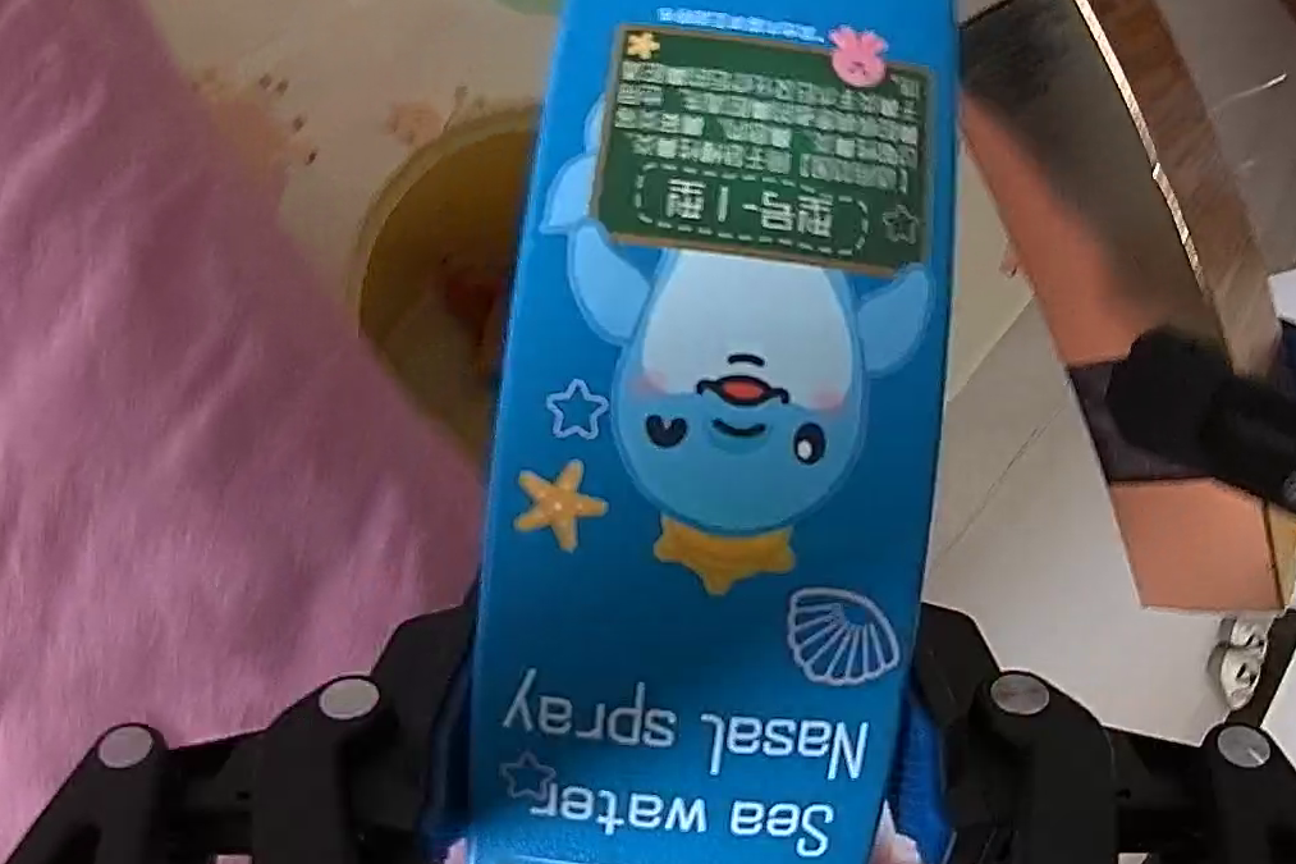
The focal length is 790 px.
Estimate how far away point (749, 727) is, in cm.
7.4
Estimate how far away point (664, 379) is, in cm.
7.7
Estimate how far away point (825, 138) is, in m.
0.080
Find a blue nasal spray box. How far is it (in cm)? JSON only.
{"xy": [713, 478], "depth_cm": 7.7}
